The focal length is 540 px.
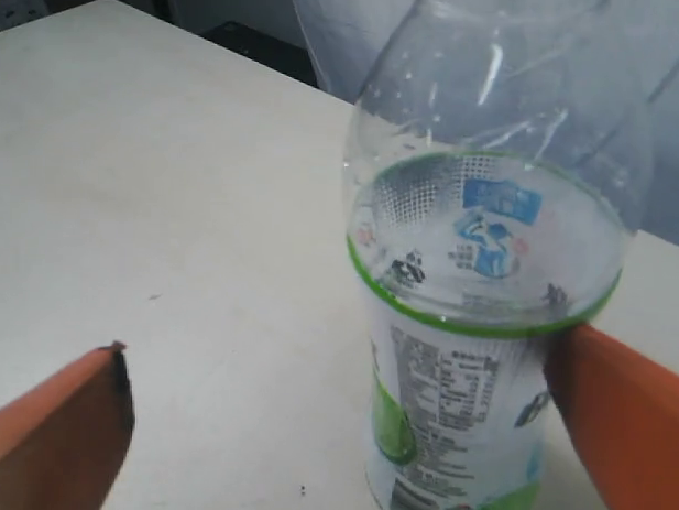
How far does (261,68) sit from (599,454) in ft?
1.595

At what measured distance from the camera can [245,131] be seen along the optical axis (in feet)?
1.446

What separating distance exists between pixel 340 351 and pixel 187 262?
0.117m

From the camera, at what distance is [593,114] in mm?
370

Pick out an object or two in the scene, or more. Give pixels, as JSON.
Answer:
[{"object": "bottle", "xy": [477, 322]}]

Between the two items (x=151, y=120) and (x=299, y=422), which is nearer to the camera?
(x=299, y=422)

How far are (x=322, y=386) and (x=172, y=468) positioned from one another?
0.077 metres

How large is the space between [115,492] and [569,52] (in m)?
0.365

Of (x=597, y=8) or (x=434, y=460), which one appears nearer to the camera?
(x=434, y=460)

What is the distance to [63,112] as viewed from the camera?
19.09 inches

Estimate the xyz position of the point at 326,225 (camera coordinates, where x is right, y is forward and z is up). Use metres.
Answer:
(-0.009, 0.358, 0.020)

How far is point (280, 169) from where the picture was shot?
402 millimetres

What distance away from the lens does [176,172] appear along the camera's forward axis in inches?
16.00

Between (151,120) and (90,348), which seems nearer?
(90,348)

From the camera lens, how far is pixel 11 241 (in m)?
0.367

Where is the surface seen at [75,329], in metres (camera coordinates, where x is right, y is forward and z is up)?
(-0.147, 0.307, -0.041)

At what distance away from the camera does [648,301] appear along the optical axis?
293mm

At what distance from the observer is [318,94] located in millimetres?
480
